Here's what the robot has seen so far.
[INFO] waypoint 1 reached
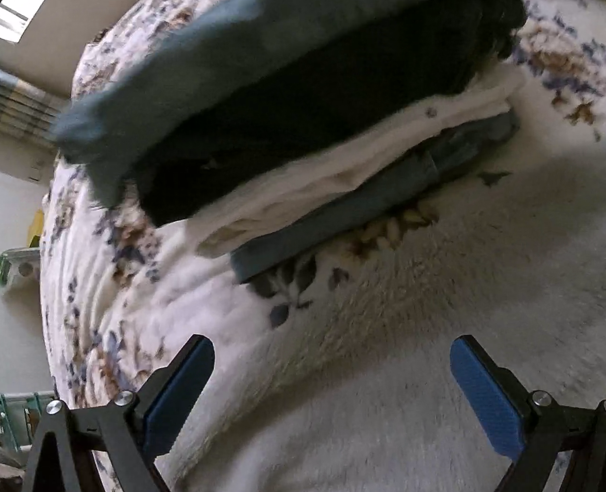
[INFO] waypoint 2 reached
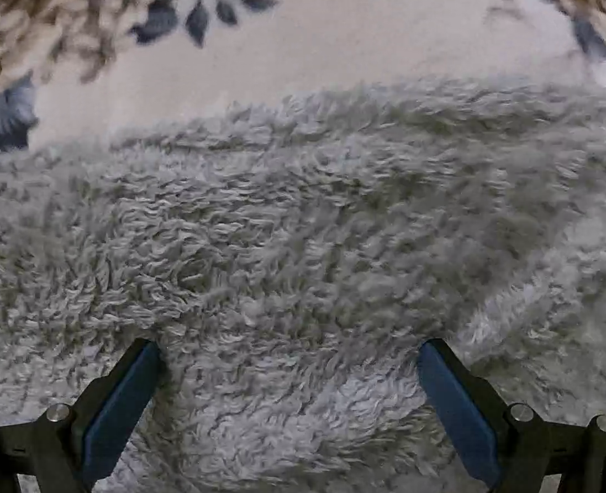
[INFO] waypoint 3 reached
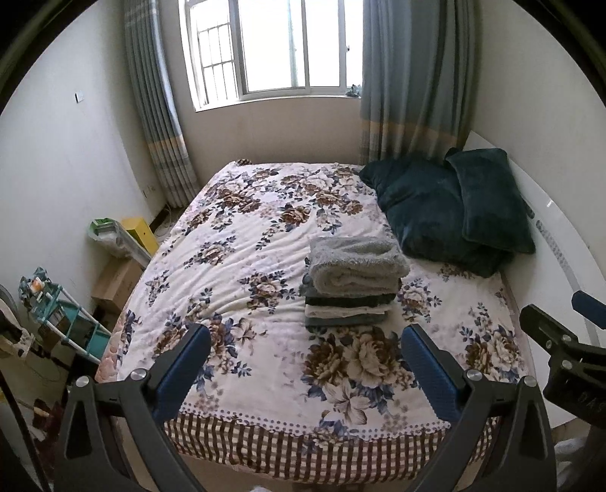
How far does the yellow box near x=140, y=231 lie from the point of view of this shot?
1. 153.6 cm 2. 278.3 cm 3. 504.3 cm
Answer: 1
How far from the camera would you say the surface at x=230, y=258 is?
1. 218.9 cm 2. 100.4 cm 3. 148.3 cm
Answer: 2
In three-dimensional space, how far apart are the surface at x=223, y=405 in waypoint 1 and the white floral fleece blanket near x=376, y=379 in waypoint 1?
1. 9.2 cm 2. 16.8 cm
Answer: 2
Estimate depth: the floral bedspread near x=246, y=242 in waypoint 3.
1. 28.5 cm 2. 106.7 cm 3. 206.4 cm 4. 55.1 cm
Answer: 2
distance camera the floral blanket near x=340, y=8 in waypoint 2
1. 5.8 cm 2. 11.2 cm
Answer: 2
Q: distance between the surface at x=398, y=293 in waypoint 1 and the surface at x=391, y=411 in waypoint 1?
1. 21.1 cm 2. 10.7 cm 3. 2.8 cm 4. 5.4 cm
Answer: 2
